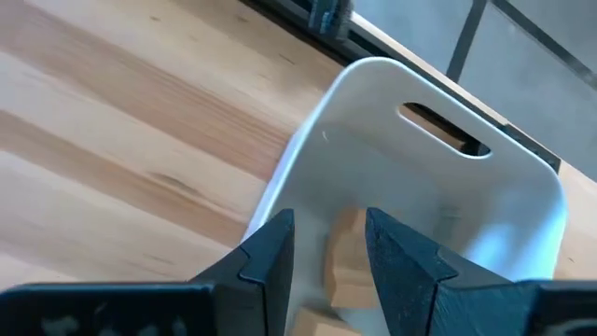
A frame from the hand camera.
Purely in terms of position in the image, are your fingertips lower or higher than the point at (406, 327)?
Higher.

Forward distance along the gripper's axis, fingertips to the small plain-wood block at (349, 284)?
1.5 inches.

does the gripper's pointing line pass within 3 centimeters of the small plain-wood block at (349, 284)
No.

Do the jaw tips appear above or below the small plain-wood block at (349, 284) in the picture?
Above.

